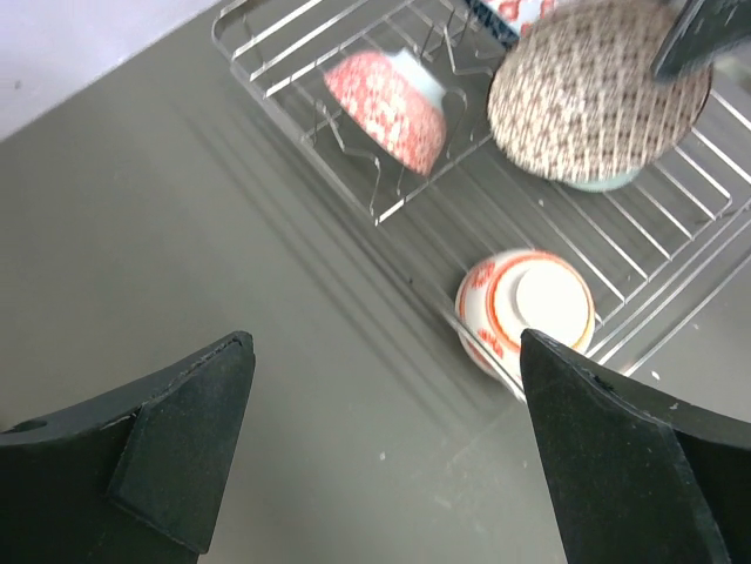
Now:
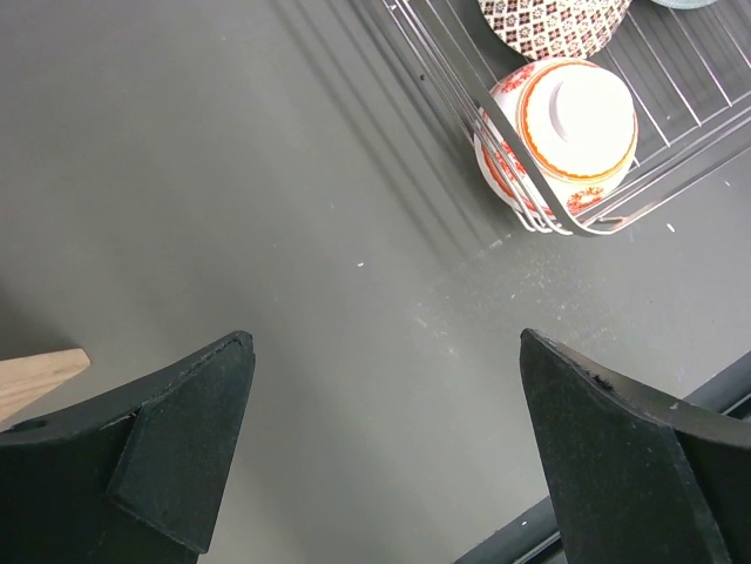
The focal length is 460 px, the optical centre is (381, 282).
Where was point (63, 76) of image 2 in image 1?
[112, 329]
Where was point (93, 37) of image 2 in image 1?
[134, 292]
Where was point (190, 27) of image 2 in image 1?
[211, 271]
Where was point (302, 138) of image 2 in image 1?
[314, 348]
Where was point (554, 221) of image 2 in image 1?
hidden
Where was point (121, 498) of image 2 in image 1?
on the gripper
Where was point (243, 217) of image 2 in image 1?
[272, 428]
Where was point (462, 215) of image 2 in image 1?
[463, 394]
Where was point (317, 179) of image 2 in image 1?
[331, 382]
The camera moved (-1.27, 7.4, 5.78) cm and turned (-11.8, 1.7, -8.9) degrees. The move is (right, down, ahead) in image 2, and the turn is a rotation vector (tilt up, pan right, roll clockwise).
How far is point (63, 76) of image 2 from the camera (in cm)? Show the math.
In image 1: (112, 329)
Lens distortion: small
With the camera's turn undone = (112, 329) rotated by (11.8, -1.7, 8.9) degrees = (94, 190)
Disparity in y = 190 − 76 = 114 px
Pixels from centre = 190 − 282 = -92 px
Depth = (focal length × move down − pixels from centre × move ahead) / disparity = (460 × 7.4 − (-92) × 5.78) / 114 = (3404 − (-531.76)) / 114 = 3935.76 / 114 = 34.5 cm
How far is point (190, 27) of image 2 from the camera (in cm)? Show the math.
In image 1: (211, 271)
Lens distortion: small
With the camera's turn undone = (211, 271) rotated by (11.8, -1.7, 8.9) degrees = (201, 145)
Disparity in y = 145 − 27 = 118 px
Pixels from centre = 145 − 282 = -137 px
Depth = (focal length × move down − pixels from centre × move ahead) / disparity = (460 × 7.4 − (-137) × 5.78) / 118 = (3404 − (-791.86)) / 118 = 4195.86 / 118 = 35.6 cm
